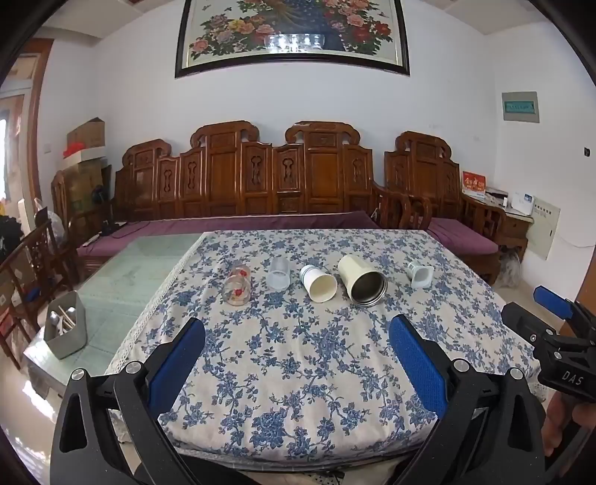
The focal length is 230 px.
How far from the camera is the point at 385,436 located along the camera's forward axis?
0.747ft

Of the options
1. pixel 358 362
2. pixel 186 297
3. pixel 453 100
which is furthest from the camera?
pixel 453 100

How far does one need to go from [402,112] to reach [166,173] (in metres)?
1.87

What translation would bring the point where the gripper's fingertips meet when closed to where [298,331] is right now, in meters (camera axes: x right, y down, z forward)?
(0.002, 0.120, 0.307)

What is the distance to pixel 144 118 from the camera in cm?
133.4

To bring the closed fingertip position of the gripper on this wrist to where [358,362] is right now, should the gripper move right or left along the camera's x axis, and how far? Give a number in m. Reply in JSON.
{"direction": "right", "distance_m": 0.107}

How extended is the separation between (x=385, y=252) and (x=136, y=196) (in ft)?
6.12

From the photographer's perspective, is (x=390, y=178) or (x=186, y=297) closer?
(x=186, y=297)

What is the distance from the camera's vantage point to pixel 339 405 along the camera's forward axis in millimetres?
286

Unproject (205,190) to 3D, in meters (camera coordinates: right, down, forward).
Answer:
(-0.668, -0.452, 1.517)

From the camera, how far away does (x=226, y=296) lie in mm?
536

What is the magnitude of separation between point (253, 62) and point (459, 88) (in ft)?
5.67

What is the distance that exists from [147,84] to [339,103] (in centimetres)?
160.0

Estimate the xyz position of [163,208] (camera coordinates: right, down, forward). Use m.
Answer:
(-1.037, -0.348, 1.527)

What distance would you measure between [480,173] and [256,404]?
227.1 centimetres

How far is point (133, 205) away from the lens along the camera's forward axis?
4.991ft

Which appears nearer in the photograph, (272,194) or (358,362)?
(358,362)

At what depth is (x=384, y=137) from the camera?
1.46 m

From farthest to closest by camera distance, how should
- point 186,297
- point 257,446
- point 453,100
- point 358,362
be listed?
point 453,100, point 186,297, point 358,362, point 257,446

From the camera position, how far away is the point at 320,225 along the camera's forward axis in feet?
4.29

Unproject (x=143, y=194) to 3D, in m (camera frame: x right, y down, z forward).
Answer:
(-1.251, -0.479, 1.511)

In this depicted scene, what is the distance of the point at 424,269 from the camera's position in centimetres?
54.8

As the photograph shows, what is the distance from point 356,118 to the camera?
141.2 cm

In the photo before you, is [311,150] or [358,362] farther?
[311,150]

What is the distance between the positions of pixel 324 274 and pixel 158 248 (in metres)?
0.68

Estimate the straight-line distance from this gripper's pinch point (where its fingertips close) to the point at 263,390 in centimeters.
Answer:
26.3

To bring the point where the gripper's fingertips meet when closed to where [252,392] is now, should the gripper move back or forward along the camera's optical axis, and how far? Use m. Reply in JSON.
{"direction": "forward", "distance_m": 0.179}
